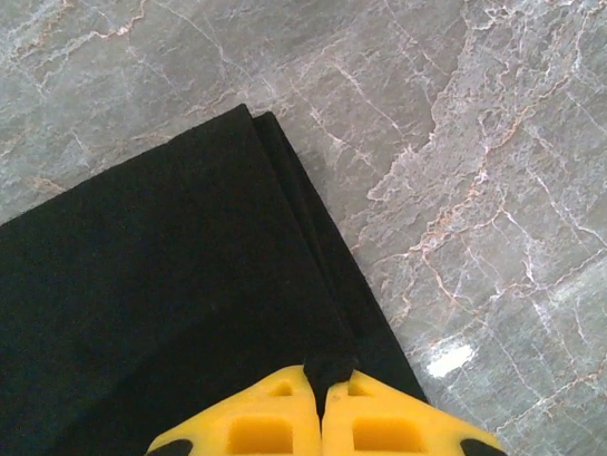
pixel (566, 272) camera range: 0.137 meters.
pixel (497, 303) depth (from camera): 0.136 meters.
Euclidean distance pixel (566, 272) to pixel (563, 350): 0.026 meters.
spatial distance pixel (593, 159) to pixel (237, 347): 0.126 meters.
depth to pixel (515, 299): 0.137 meters.
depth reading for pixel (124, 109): 0.125 meters.
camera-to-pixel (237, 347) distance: 0.130 meters.
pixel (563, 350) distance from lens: 0.139 meters.
